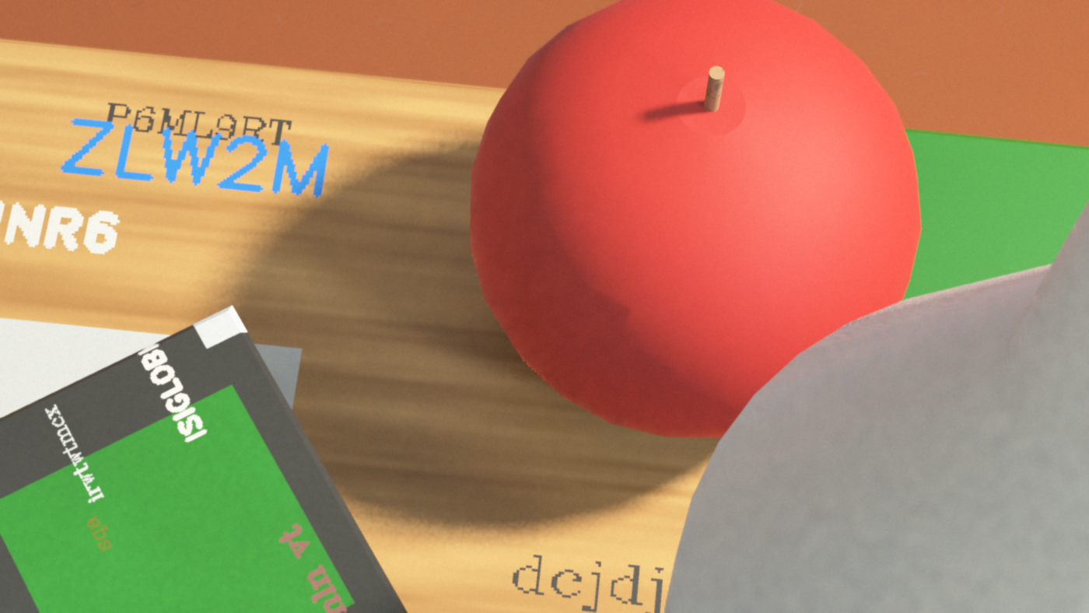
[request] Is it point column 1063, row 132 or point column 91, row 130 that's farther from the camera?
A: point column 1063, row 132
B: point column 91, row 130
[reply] A
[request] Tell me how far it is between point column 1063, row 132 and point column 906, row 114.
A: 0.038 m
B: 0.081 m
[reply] B
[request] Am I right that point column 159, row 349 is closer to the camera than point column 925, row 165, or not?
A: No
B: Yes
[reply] B
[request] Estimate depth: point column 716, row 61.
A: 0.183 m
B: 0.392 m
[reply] B
